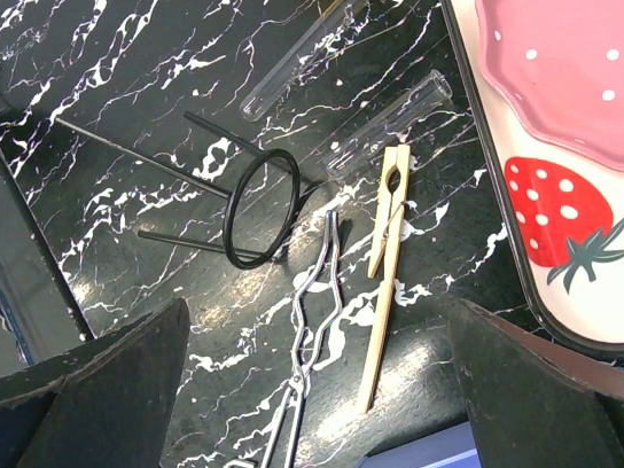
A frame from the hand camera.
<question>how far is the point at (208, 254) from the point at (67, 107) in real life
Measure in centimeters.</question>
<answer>21.8</answer>
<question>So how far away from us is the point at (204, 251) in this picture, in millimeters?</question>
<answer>355</answer>
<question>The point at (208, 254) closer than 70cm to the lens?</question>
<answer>yes</answer>
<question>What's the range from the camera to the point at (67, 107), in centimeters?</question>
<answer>43.3</answer>
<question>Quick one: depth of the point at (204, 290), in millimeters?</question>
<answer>350</answer>
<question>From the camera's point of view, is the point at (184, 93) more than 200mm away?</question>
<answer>yes</answer>
